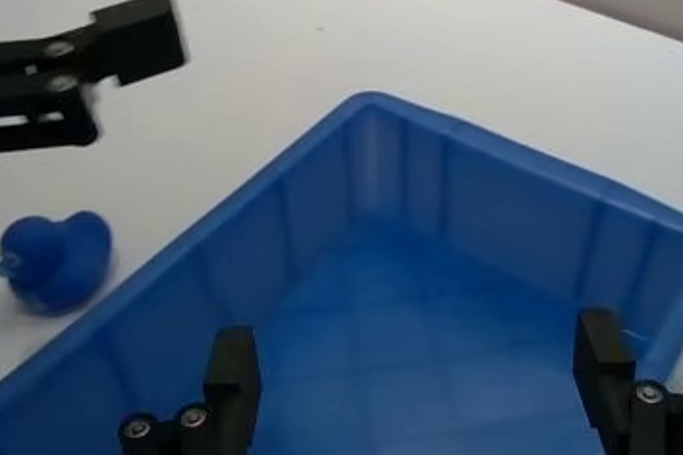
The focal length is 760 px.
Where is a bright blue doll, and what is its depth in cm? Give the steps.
Position in the image: (56, 255)
Opposite edges: (51, 220), (60, 314)
Size in the image = sqrt((60 - 51)**2 + (314 - 220)**2) = 94 px
Real size ~ 4.5 cm
Depth = focal length * real size / size in the image = 760 * 4.5 / 94 = 36.4 cm
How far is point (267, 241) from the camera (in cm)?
32.7
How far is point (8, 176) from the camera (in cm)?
43.2
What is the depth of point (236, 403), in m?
0.155
